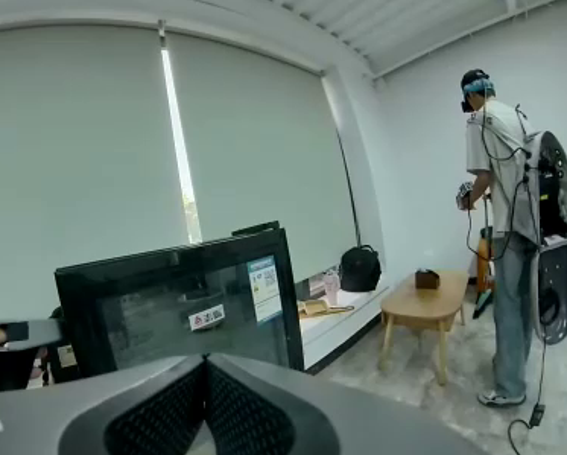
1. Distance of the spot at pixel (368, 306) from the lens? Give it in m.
Estimated at 1.977 m.
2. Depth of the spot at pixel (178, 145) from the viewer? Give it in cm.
About 115.8 cm from the camera.
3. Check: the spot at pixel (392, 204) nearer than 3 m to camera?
Yes
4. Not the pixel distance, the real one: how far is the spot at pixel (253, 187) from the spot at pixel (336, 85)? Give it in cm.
Estimated: 153.8 cm.
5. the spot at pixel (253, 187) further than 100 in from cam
No
